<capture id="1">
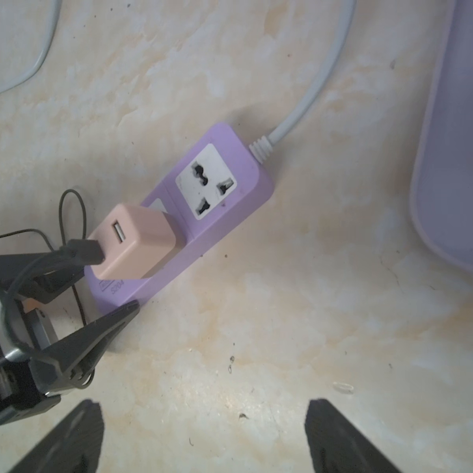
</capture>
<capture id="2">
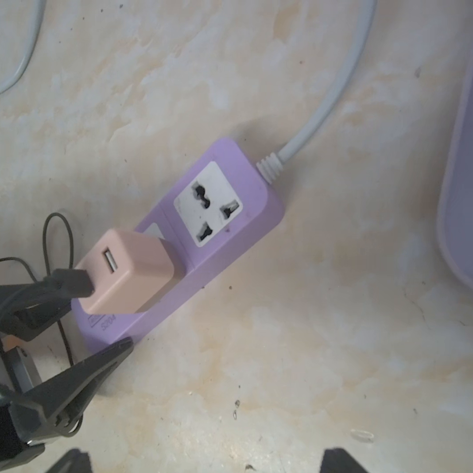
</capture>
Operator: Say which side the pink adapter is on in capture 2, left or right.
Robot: Left
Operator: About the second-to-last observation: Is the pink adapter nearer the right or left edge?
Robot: Left
